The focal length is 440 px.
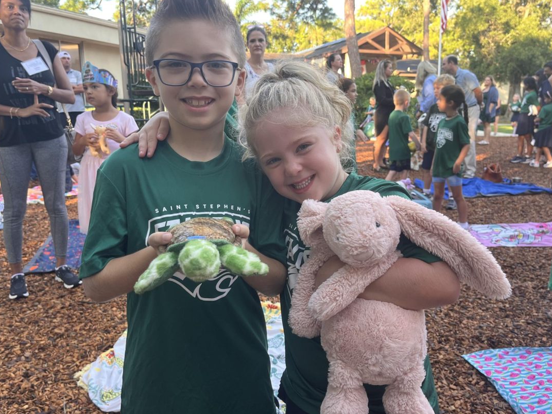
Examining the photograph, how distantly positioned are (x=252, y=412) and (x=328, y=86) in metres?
1.19

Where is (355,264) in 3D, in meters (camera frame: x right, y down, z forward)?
(0.22, 0.16, 1.22)

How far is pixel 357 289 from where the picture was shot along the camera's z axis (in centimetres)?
122

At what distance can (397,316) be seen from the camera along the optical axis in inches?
48.5

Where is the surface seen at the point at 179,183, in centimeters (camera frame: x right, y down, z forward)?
(-32, -8, 148)

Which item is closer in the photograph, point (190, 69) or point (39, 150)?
point (190, 69)

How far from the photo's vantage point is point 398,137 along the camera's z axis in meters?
7.96

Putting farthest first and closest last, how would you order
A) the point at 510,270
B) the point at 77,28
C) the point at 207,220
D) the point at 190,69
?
the point at 77,28 > the point at 510,270 > the point at 190,69 > the point at 207,220

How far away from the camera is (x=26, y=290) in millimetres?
4205

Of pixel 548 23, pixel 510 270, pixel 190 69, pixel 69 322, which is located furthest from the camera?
pixel 548 23

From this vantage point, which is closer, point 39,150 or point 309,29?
point 39,150

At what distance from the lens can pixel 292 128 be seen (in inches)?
56.0

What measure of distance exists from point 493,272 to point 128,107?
859 cm

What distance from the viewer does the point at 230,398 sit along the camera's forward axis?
5.01 ft

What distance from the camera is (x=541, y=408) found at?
8.34ft

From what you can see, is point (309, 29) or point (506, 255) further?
point (309, 29)

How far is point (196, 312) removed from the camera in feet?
4.87

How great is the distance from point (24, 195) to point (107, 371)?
201 cm

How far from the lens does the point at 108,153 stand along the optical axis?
4.01 metres

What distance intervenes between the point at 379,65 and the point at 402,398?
9348 millimetres

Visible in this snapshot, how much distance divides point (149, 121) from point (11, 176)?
9.64 feet

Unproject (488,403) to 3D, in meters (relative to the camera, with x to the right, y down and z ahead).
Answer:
(1.29, 1.20, 2.65)

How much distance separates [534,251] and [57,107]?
217 inches
